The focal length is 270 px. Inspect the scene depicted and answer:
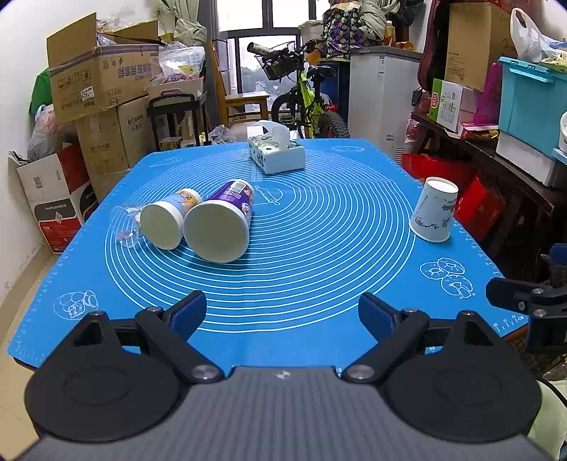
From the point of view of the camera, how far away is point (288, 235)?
0.363 m

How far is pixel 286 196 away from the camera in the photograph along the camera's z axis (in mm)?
451

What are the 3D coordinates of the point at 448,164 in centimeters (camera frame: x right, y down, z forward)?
(71.8, -29.5, 96.6)

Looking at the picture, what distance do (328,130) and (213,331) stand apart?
89.9 cm

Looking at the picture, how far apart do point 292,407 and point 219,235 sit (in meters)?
0.265

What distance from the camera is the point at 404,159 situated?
1147mm

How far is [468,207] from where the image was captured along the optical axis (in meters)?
0.809

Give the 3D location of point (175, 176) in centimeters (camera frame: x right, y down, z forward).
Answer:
(-24.4, -12.3, 54.7)

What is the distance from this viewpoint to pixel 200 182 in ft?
1.687

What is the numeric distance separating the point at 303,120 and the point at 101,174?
96.2cm

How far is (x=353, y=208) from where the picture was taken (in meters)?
0.417

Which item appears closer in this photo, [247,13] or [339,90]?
[339,90]

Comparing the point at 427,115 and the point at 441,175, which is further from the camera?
the point at 427,115

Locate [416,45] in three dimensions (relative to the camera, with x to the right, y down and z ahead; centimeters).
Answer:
(103.6, -146.1, 149.8)

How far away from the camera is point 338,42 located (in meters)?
1.656

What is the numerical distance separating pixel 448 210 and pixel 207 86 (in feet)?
6.460

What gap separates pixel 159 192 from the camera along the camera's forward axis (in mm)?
491

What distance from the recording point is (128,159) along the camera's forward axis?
0.831 m

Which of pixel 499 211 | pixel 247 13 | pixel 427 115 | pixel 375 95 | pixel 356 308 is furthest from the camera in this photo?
pixel 247 13

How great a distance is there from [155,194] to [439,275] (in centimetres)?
51.1

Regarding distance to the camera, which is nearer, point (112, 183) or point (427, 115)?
point (112, 183)

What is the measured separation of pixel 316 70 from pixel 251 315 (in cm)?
101.6

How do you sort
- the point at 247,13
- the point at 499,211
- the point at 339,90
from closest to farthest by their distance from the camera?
the point at 499,211 < the point at 339,90 < the point at 247,13
